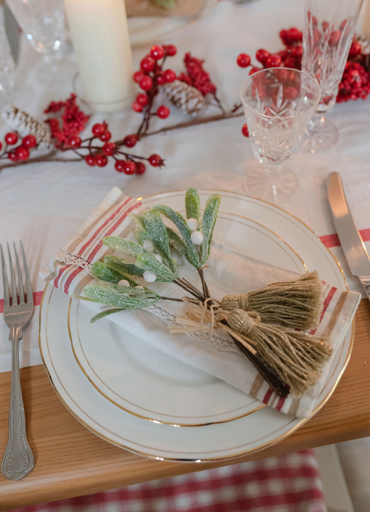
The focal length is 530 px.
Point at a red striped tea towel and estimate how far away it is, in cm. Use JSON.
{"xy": [219, 284], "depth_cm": 43.5}
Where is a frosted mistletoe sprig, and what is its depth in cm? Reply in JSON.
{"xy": [228, 313], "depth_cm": 39.0}
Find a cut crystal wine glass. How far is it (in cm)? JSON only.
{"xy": [276, 127], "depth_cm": 48.7}
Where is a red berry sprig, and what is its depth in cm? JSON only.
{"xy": [97, 151], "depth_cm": 58.9}
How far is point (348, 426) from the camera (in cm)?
38.1
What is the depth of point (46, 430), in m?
0.393
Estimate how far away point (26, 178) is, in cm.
58.1
